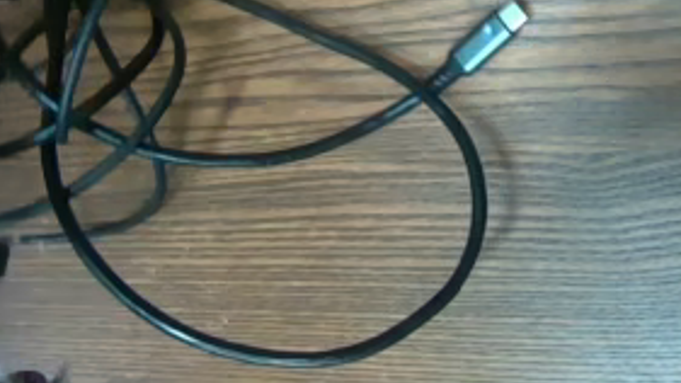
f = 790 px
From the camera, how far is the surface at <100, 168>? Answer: ~33.5 cm
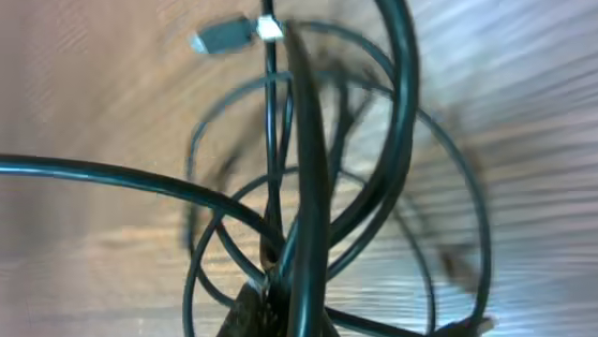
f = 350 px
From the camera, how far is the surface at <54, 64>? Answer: ~29.2 cm
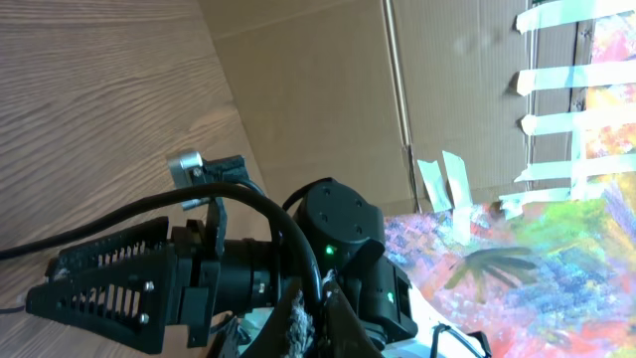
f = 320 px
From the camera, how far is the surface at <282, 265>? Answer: ~26.4 cm
